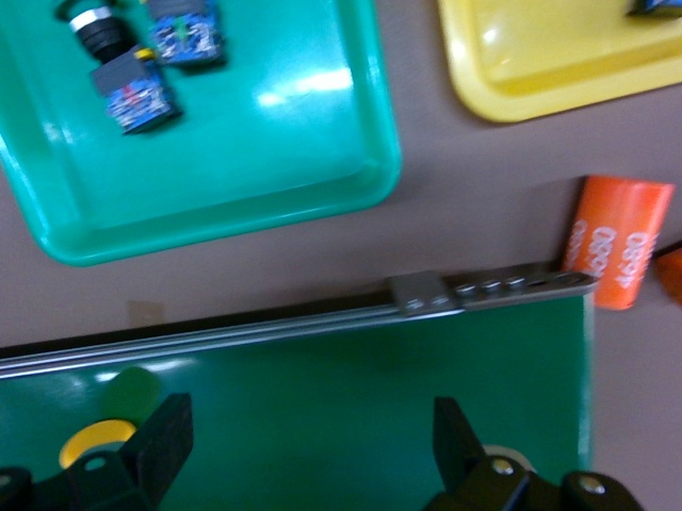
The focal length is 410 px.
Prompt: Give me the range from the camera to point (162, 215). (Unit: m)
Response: 0.295

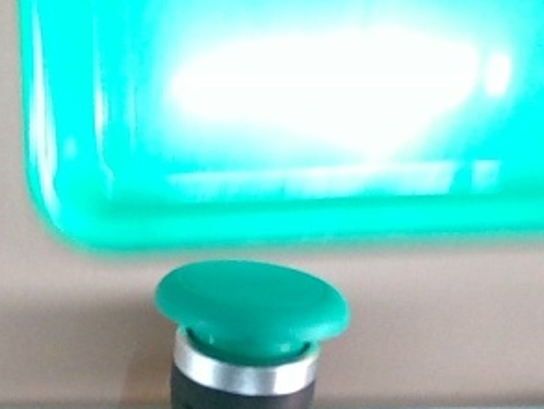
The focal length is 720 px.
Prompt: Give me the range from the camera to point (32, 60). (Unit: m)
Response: 0.254

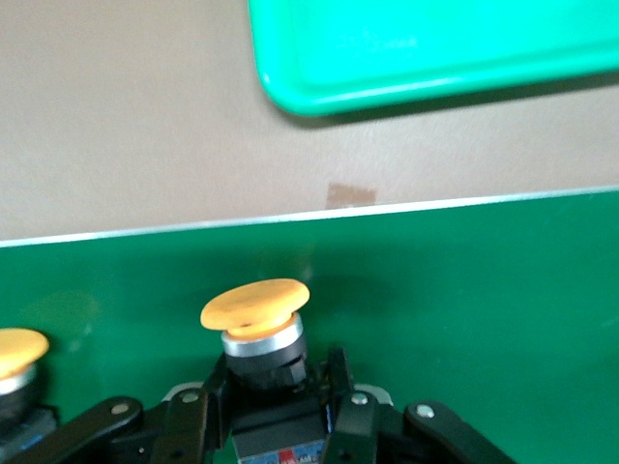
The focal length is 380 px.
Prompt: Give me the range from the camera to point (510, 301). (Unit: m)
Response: 0.156

